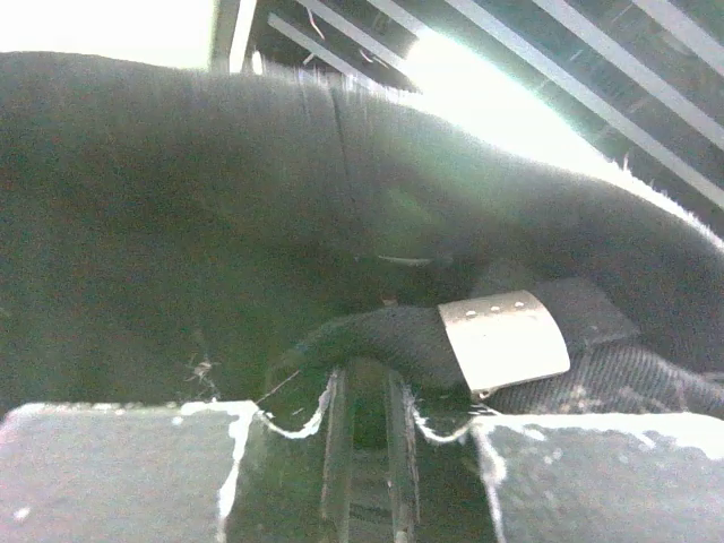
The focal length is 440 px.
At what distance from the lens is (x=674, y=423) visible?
3.3cm

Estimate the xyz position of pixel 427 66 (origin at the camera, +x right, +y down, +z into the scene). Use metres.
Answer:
(0.221, -0.771, 1.647)

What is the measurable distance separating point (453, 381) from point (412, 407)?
0.016 m

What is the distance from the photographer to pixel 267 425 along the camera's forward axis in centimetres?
4.0

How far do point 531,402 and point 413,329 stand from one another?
28 mm

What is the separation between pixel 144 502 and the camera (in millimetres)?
30

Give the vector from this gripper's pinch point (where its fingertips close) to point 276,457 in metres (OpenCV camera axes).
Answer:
(-0.010, -0.001, -0.105)

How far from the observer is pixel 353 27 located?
161.1 cm

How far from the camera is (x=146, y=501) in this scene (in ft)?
0.098

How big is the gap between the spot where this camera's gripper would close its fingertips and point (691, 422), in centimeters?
11.8

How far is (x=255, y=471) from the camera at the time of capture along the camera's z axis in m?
0.038

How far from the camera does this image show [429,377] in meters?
0.091

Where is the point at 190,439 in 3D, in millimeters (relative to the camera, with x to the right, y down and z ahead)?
(-13, 12, 33)

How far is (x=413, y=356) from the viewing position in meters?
0.093

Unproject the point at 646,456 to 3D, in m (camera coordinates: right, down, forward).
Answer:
(0.020, 0.013, 0.032)

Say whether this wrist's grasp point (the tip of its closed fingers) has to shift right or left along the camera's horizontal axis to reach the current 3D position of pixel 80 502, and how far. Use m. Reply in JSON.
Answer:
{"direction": "left", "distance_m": 0.021}

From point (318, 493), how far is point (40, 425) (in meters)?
0.035

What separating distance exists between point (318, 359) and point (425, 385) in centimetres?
2.6

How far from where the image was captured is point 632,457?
3.1 centimetres
